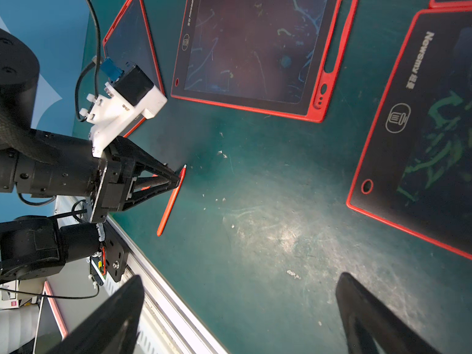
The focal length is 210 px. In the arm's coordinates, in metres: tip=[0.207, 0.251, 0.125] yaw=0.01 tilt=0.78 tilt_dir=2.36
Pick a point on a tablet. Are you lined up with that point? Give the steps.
Tablet: at (450, 143)
Going straight down, the gripper lands at: (313, 239)
Gap right in the image: about 0.092 m
Gap up in the image: about 0.074 m
Image right, in the arm's axes = (cos(yaw), sin(yaw)) = (cos(0.01), sin(0.01)) = (1.000, 0.010)
Image up, in the arm's axes = (-sin(yaw), cos(yaw)) = (-0.010, 1.000)
Move = gap right * image right + gap up * image up = 0.092 * (1.000, 0.010) + 0.074 * (-0.010, 1.000) = (0.091, 0.075) m
Goal = tip + move = (0.207, 0.251) + (0.091, 0.075) = (0.298, 0.326) m
Distance to move = sqrt(0.091^2 + 0.075^2) = 0.118 m
Lined up (within 0.02 m)? 0.118 >= 0.02, so no
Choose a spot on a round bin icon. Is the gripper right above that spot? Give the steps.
Round bin icon: at (398, 118)
Going straight down, the gripper lands at: (313, 239)
Gap right in the image: about 0.064 m
Gap up in the image: about 0.094 m
Image right, in the arm's axes = (cos(yaw), sin(yaw)) = (cos(0.01), sin(0.01)) = (1.000, 0.010)
Image up, in the arm's axes = (-sin(yaw), cos(yaw)) = (-0.010, 1.000)
Move = gap right * image right + gap up * image up = 0.064 * (1.000, 0.010) + 0.094 * (-0.010, 1.000) = (0.063, 0.095) m
Goal = tip + move = (0.207, 0.251) + (0.063, 0.095) = (0.270, 0.346) m
Distance to move = sqrt(0.063^2 + 0.095^2) = 0.114 m
Lined up (within 0.02 m)? 0.114 >= 0.02, so no
